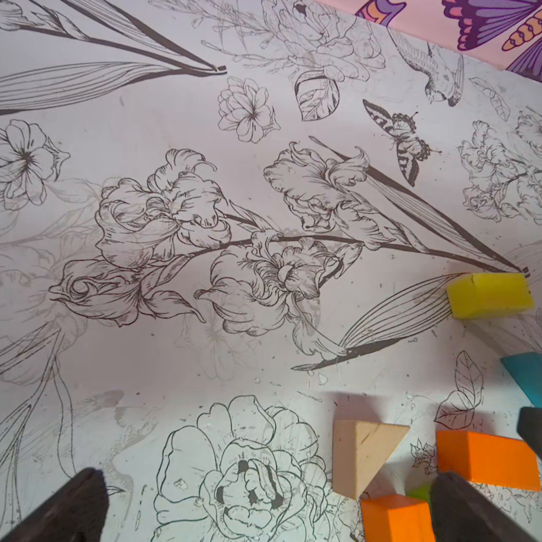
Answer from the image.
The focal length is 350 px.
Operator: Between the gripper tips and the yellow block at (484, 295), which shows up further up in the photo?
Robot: the yellow block at (484, 295)
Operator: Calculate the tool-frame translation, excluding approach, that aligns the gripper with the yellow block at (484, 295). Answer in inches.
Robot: right 6.7, down 1.5
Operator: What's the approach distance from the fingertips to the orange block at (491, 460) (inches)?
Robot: 3.8
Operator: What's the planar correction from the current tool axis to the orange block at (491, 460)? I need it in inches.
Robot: right 5.8, down 4.3
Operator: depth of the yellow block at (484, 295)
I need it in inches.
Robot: 10.9
